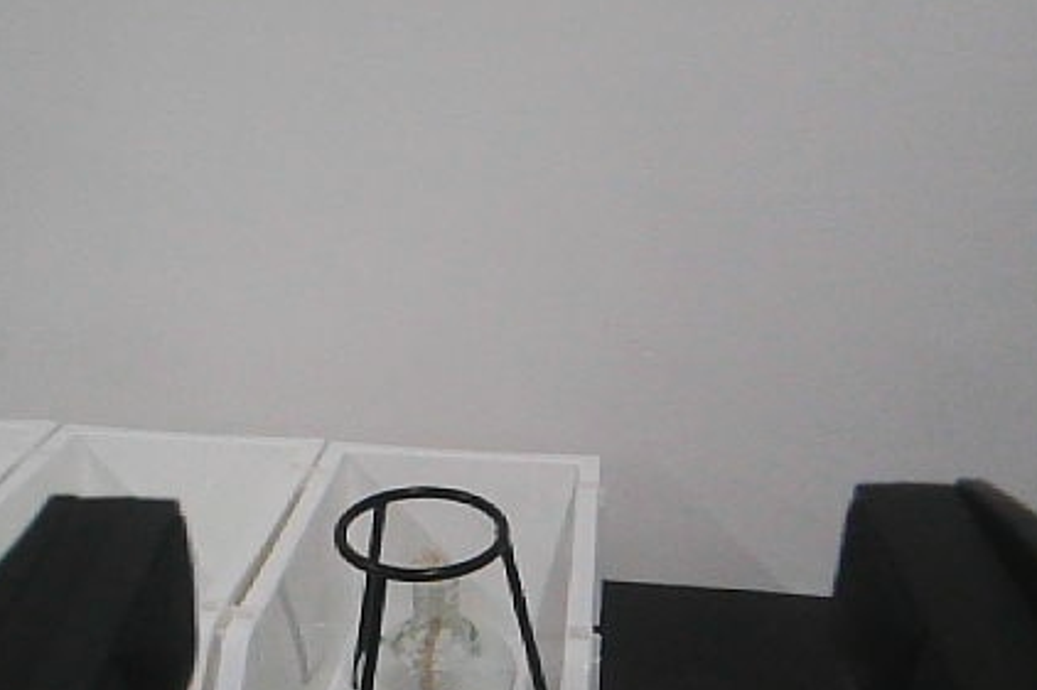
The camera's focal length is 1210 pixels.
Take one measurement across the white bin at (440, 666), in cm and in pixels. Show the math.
Actual span ≈ 15.3 cm
Edges: (223, 655), (596, 675)
Span in the image = √((596 − 223)² + (675 − 655)²) = 374 px
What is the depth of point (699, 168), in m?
0.692
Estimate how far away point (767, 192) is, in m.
0.692
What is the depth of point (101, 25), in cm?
70.5
